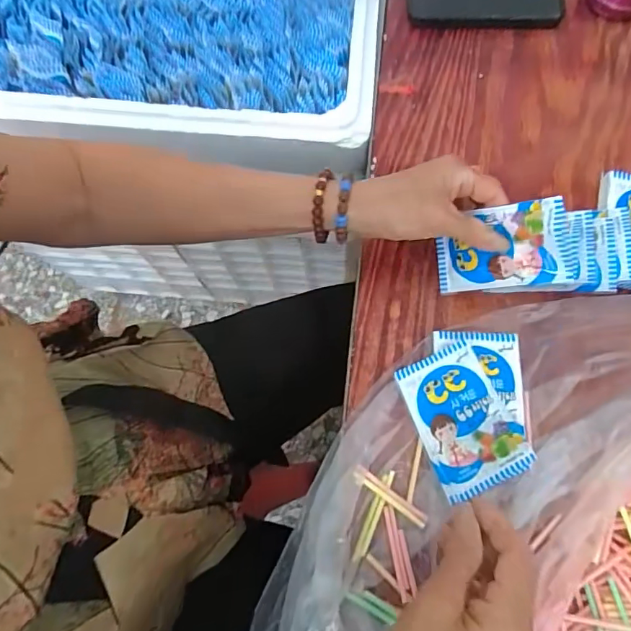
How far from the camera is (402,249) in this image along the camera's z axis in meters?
0.416

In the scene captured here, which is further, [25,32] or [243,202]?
[25,32]

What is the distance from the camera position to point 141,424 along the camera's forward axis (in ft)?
1.321

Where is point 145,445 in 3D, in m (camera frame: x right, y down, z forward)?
(-0.131, 0.099, 0.394)

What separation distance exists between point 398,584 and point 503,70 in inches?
18.87

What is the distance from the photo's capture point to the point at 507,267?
0.349 meters

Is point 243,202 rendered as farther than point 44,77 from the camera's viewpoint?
No

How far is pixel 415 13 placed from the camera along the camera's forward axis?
476 mm

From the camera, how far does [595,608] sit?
1.061 feet

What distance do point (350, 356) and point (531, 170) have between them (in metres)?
0.250

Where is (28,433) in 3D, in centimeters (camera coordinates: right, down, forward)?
(-14.9, 6.0, 26.9)

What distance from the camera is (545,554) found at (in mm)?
335

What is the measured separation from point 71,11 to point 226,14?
17.2 centimetres

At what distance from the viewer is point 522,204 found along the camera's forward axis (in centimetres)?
32.8

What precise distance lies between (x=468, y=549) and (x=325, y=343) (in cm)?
32.1

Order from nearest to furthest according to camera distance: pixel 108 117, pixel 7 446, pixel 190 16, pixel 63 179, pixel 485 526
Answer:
pixel 7 446 → pixel 485 526 → pixel 63 179 → pixel 108 117 → pixel 190 16

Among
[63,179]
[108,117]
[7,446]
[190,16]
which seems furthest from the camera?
[190,16]

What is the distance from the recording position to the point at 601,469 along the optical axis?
0.329 metres

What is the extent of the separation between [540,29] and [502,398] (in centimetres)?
39.9

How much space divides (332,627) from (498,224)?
0.289 m

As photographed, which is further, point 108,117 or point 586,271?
point 108,117

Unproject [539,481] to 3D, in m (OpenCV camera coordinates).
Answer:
(0.167, 0.122, 0.348)

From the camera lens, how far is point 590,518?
12.82 inches
